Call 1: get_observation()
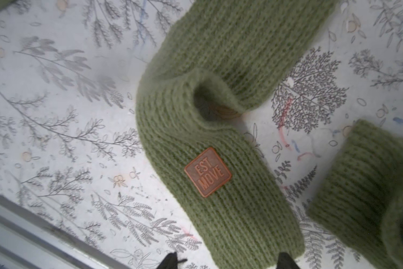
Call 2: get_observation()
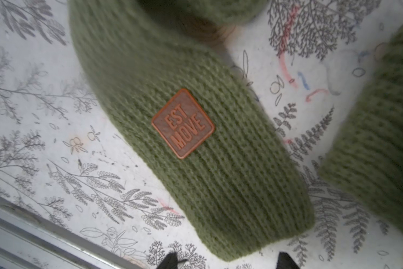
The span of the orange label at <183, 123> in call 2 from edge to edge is 3.1 centimetres.
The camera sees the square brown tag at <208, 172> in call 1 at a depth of 15.2 centimetres.
